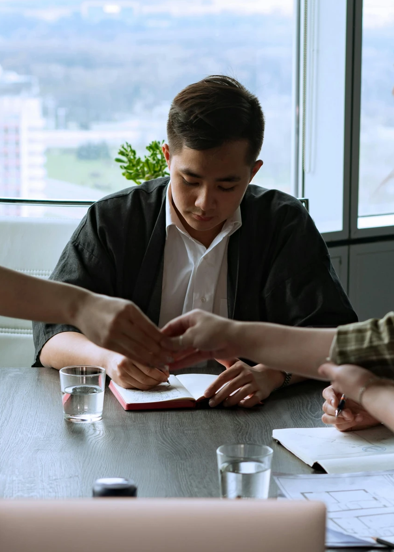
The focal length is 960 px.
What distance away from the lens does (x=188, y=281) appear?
97.0 inches

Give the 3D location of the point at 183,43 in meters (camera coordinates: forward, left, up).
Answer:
(4.09, 0.06, 0.99)

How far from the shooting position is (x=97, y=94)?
399 centimetres

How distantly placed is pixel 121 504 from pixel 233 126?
4.83 feet

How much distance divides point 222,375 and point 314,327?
18.3 inches

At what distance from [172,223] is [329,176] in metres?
1.99

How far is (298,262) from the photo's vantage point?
2427 millimetres

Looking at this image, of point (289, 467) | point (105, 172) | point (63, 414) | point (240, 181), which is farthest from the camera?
point (105, 172)

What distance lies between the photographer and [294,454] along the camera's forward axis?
1609mm

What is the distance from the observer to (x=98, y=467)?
1517 millimetres

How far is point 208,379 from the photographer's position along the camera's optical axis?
205cm

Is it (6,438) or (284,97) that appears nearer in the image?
(6,438)

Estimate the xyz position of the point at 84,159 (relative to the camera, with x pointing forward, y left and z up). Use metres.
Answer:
(4.00, 0.47, 0.49)

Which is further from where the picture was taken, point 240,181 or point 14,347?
point 14,347

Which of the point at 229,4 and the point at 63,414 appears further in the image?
the point at 229,4

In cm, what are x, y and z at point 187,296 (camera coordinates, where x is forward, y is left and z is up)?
(245, 2, -5)

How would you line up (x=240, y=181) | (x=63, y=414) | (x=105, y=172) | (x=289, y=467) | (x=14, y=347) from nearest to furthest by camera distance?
(x=289, y=467) < (x=63, y=414) < (x=240, y=181) < (x=14, y=347) < (x=105, y=172)

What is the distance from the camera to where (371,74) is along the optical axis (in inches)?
170

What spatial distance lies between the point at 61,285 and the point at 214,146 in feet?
2.29

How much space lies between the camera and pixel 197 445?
1.64 m

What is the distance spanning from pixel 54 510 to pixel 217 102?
1519 millimetres

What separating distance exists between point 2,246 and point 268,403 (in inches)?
44.3

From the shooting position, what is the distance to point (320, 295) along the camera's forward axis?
236cm
